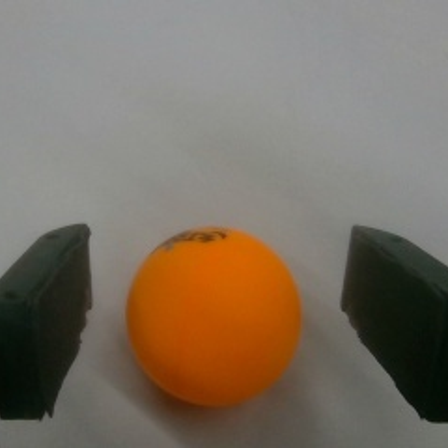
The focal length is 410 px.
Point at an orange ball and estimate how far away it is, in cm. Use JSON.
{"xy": [211, 314], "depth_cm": 8.4}
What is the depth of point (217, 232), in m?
0.094
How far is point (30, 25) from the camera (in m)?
0.177
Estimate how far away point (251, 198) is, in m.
0.140
